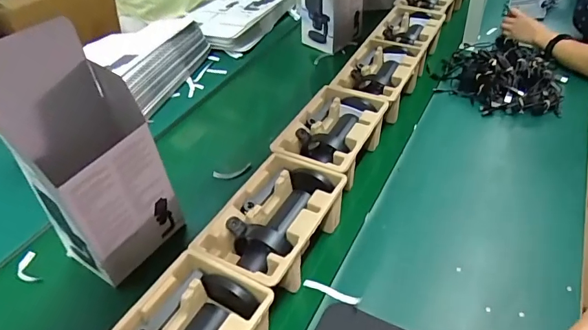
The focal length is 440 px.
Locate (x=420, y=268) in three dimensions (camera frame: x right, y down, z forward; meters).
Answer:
(0.203, 0.165, 0.695)

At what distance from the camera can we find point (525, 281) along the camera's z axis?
2.181 ft

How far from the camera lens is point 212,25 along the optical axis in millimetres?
1290

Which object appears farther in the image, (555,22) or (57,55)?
(555,22)

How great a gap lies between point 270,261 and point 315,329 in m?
0.123

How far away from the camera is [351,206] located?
0.824 meters

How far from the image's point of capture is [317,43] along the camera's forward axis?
124.2 cm

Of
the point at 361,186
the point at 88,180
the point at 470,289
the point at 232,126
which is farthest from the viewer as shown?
the point at 232,126

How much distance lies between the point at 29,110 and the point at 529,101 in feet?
3.152

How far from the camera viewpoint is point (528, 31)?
117.8 centimetres

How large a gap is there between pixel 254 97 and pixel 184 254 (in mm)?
929

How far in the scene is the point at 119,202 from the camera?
2.176ft

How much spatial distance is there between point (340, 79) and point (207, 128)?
0.799 meters

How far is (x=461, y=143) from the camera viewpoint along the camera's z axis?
2.992ft

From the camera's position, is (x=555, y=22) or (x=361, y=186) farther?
(x=555, y=22)

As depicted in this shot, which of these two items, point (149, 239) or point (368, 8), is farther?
point (368, 8)

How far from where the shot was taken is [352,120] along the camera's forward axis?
34.26 inches

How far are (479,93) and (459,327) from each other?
0.598m

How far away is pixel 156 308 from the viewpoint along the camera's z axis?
0.589 m

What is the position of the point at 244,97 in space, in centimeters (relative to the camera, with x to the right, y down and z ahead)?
(-16.3, -22.8, 147.9)

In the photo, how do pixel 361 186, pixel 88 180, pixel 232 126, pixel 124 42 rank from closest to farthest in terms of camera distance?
pixel 88 180
pixel 361 186
pixel 124 42
pixel 232 126

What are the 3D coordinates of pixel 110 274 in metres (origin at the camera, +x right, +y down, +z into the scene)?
(-0.285, 0.170, 0.731)

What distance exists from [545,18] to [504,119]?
59.2 centimetres
